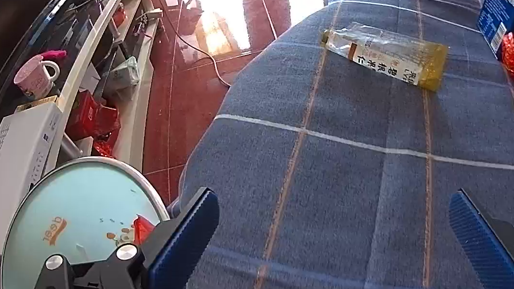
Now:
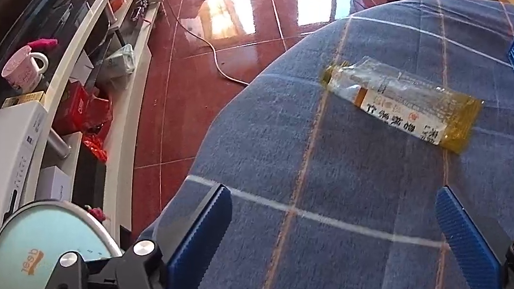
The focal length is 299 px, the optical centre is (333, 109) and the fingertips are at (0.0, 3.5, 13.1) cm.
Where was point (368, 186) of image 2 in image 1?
[362, 114]
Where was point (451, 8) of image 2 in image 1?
out of view
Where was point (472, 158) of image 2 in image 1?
[447, 96]
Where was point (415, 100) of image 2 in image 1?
[395, 51]
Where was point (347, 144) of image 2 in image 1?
[343, 86]
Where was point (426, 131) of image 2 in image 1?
[406, 73]
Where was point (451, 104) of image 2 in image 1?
[424, 52]
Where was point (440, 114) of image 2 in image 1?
[416, 60]
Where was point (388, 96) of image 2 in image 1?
[373, 48]
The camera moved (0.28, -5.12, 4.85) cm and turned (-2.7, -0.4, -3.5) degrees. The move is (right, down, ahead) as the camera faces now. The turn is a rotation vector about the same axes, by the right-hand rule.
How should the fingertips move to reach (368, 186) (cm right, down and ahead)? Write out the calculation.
In image 1: (362, 114)
Lens distortion: small
With the camera's turn undone = (362, 114) rotated by (2.7, 0.4, 3.5) degrees = (364, 102)
Shift in y = 102 − 186 = -84 px
Pixels from centre = 102 − 109 = -7 px
Depth = (focal length × move down − pixels from centre × move ahead) / shift = (299 × (-5.12) − (-7) × 4.85) / (-84) = (-1530.88 − (-33.95)) / (-84) = -1496.93 / (-84) = 17.8 cm
Right of the camera = (x − centre x) × depth / focal length = (368 − 333) × 17.8 / 299 = 2.1 cm
Down from the camera = (y − centre y) × depth / focal length = (186 − 109) × 17.8 / 299 = 4.6 cm
From the fingertips = (right, down, depth) − fingertips = (2.1, 4.6, 17.8) − (0.0, 3.5, 13.1) = (2.1, 1.1, 4.7) cm
If I closed now, would that point be between the fingertips? no
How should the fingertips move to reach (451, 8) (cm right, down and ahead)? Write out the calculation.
In image 1: out of view, so can't triangulate
Depth ≈ 29.6 cm
Right of the camera ≈ 12.9 cm
Down from the camera ≈ -11.1 cm
From the fingertips = (right, down, depth) − fingertips = (12.9, -11.1, 29.6) − (0.0, 3.5, 13.1) = (12.9, -14.6, 16.5) cm
If I closed now, would that point be between the fingertips? no
